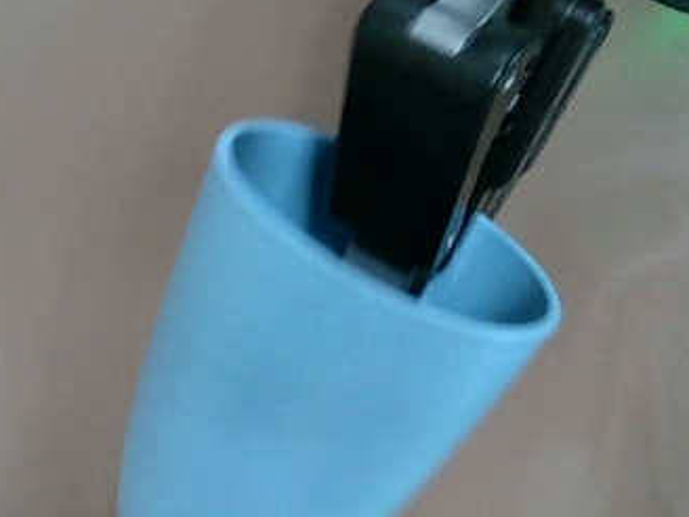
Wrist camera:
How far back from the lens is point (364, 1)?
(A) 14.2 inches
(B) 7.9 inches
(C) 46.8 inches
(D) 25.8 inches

(D)

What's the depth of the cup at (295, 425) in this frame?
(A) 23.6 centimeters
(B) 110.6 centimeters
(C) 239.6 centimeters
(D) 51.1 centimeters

(A)

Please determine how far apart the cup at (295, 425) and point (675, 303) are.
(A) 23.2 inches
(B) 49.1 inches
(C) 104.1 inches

(A)

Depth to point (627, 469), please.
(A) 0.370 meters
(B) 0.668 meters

(B)

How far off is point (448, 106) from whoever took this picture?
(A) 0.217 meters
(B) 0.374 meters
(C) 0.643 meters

(A)

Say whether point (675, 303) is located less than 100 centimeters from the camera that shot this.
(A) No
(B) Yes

(B)

